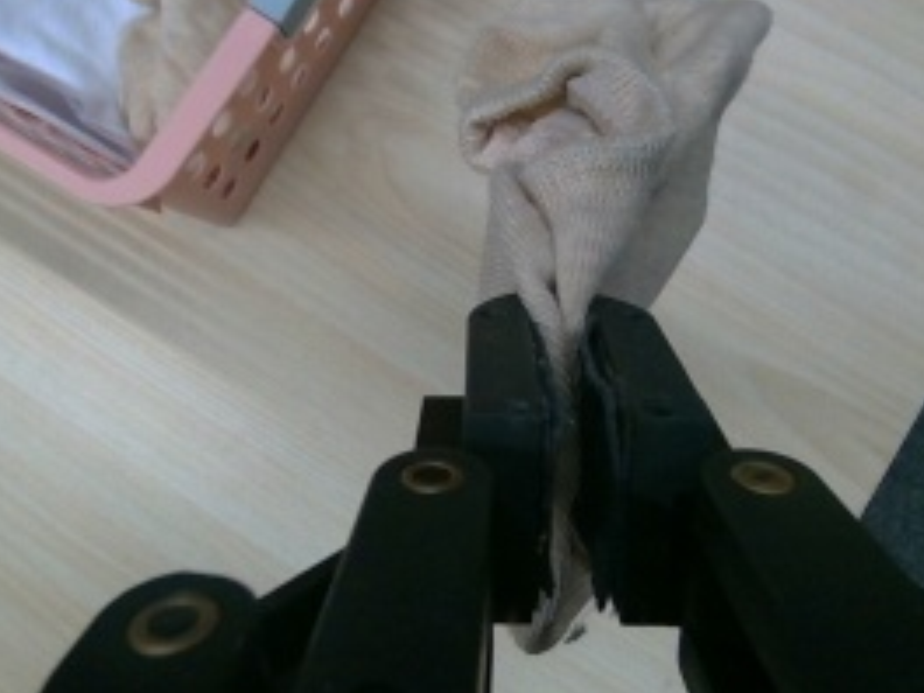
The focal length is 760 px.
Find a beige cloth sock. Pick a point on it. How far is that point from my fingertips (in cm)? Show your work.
Where the fingertips would meet: at (548, 355), depth ≈ 11.2 cm
Beige cloth sock: at (607, 71), depth ≈ 12.2 cm
Ahead = object depth − fingertip depth = 12.2 − 11.2 = 1.0 cm
Right of the fingertips ≈ 1.0 cm
Down from the fingertips ≈ -4.5 cm
Distance = √(ahead² + right² + down²) = √(1.0² + 1.0² + (-4.5)²) = 4.7 cm
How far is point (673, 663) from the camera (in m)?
0.27
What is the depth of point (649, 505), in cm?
7.8
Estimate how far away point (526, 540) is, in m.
0.08
